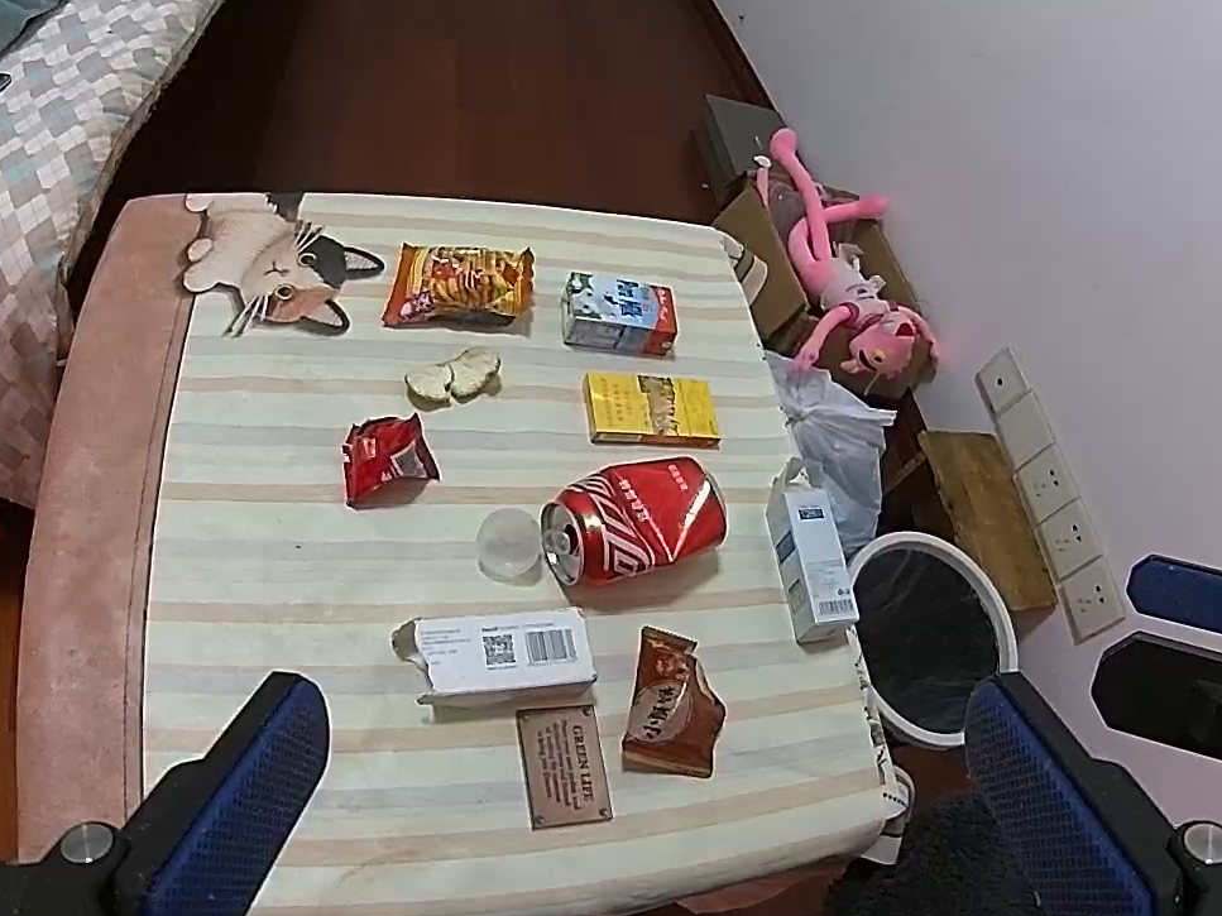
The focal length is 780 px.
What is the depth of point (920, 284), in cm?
123.6
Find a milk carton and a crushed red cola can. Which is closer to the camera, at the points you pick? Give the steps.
Milk carton: at (619, 311), depth ≈ 59.2 cm
Crushed red cola can: at (637, 519), depth ≈ 48.6 cm
Compare the depths: 48.6 < 59.2
Closer to the camera: crushed red cola can
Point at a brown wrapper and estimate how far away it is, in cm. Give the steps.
Location: (671, 704)
Opposite edges: (666, 774), (689, 639)
Size in the image = sqrt((689 - 666)^2 + (774 - 639)^2) = 137 px
Physical size ≈ 8.4 cm
Distance = focal length * physical size / size in the image = 780 * 8.4 / 137 = 47.8 cm
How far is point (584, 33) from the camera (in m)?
1.763
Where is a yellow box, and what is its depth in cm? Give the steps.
Location: (647, 407)
Opposite edges: (585, 407), (715, 414)
Size in the image = sqrt((715 - 585)^2 + (414 - 407)^2) = 130 px
Physical size ≈ 10.2 cm
Distance = focal length * physical size / size in the image = 780 * 10.2 / 130 = 61.2 cm
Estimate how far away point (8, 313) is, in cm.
45.2
